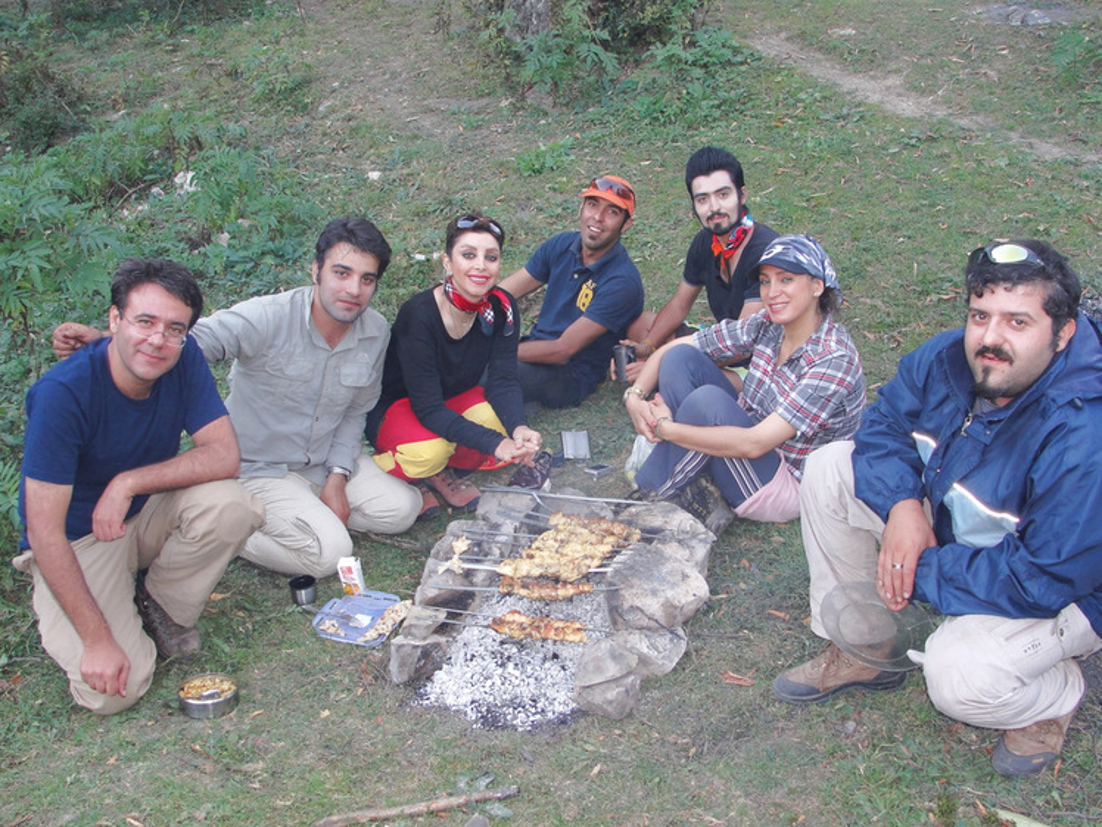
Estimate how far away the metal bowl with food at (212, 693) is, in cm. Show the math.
Opposite edges: (178, 696), (238, 696)
Real size ~ 24.2 cm
Apparent size = 238 - 178 = 60 px
Focal length ~ 890 px
Distance = focal length * real size / apparent size = 890 * 24.2 / 60 = 359.0 cm
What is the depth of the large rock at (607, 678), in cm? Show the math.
Opposite edges: (610, 637), (610, 719)
Real size ~ 31.9 cm
Apparent size = 719 - 637 = 82 px
Distance = focal length * real size / apparent size = 890 * 31.9 / 82 = 346.2 cm
